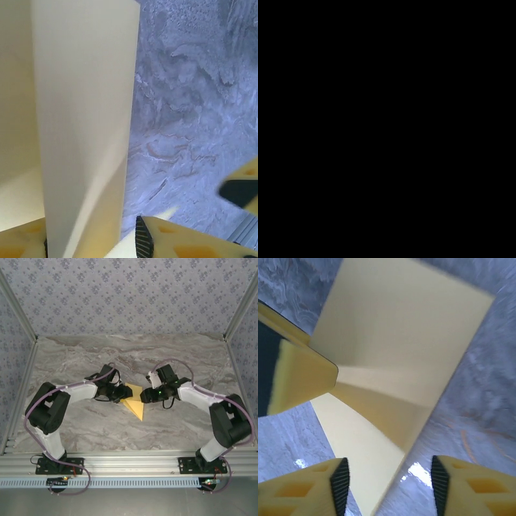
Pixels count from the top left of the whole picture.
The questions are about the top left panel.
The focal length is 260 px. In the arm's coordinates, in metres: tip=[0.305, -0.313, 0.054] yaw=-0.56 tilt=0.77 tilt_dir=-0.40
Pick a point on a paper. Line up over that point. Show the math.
Paper: pixel (80, 108)
Going straight down, the gripper lands at: (41, 189)
Offset right in the picture ≈ 0.023 m
Offset up in the picture ≈ 0.035 m
Picture right, in the arm's axes = (cos(yaw), sin(yaw)) = (cos(-0.56), sin(-0.56)) = (0.847, -0.531)
Picture up, in the arm's axes = (-sin(yaw), cos(yaw)) = (0.531, 0.847)
Move = offset right × picture right + offset up × picture up = 0.023 × (0.847, -0.531) + 0.035 × (0.531, 0.847) = (0.038, 0.017) m
Goal = tip + move = (0.305, -0.313) + (0.038, 0.017) = (0.343, -0.296) m
Length of the move = √(0.038² + 0.017²) = 0.042 m
Already lined up (within 0.02 m)? 0.042 ≥ 0.02, so no
